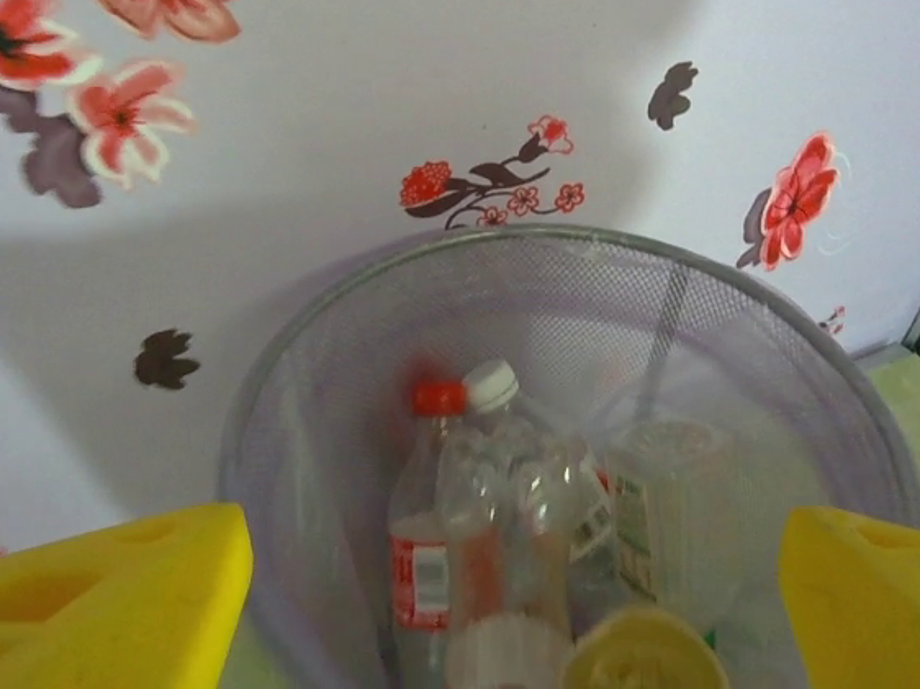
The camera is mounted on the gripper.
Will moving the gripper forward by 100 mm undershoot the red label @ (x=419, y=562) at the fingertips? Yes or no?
yes
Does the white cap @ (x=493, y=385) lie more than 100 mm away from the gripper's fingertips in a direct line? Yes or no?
yes
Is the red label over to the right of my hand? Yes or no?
no
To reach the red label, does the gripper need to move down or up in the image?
down
